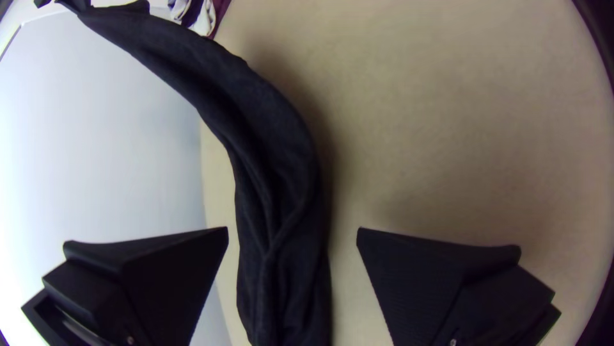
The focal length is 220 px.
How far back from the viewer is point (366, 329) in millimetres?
127

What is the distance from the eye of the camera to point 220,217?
39.8cm

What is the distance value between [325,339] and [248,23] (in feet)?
1.435

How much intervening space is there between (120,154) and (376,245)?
71.4 cm

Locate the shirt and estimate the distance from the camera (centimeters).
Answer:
(275, 192), 17.9 centimeters

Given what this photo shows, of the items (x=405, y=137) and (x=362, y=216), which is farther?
(x=362, y=216)

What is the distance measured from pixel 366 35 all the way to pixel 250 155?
0.419 ft

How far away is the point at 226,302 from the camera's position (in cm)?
41.4

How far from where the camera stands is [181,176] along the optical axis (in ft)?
2.046

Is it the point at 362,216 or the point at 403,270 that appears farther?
the point at 362,216

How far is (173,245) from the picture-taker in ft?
0.204

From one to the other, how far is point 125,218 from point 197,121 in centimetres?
40.2

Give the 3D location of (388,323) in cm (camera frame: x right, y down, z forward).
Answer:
(4.2, 6.3, 7.3)

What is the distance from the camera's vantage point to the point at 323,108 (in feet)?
0.547

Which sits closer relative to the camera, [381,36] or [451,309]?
[451,309]

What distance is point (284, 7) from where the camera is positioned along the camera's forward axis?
0.694 feet

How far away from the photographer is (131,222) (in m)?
0.500

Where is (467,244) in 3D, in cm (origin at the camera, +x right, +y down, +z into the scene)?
(8.7, 3.3, 7.9)
